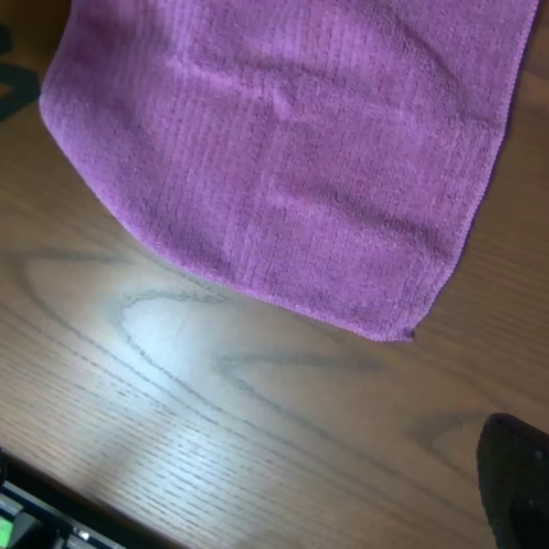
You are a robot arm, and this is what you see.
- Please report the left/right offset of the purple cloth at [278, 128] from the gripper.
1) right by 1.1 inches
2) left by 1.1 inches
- 1
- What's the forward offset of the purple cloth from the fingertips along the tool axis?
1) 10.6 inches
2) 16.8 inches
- 1
